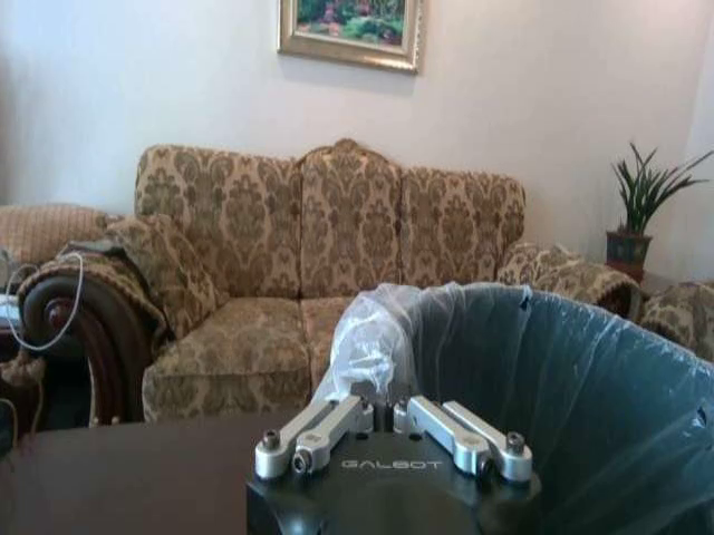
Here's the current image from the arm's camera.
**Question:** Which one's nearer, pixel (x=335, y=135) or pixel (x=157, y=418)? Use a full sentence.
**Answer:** In the depth comparison of pixel (x=335, y=135) and pixel (x=157, y=418), the closer one is pixel (x=157, y=418).

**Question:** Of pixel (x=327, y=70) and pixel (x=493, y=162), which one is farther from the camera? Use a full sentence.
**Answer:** Between pixel (x=493, y=162) and pixel (x=327, y=70), the one lying at greater depth is pixel (x=493, y=162).

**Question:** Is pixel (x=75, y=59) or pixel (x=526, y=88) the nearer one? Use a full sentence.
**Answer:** Out of pixel (x=75, y=59) and pixel (x=526, y=88), closest to the camera is pixel (x=75, y=59).

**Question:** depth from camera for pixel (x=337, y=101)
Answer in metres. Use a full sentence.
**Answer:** Looking through the camera, pixel (x=337, y=101) is about 2.06 meters away.

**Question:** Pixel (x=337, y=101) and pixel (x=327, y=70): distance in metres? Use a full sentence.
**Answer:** The Euclidean distance from pixel (x=337, y=101) to pixel (x=327, y=70) measures 0.14 meters.

